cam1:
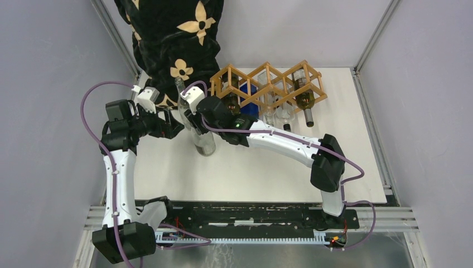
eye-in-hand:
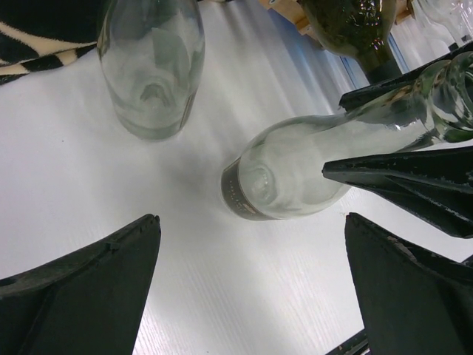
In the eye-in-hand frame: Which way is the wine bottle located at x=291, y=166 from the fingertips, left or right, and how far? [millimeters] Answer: right: 27 millimeters
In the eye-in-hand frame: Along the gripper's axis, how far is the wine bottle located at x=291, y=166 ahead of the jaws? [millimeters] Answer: 66 millimeters
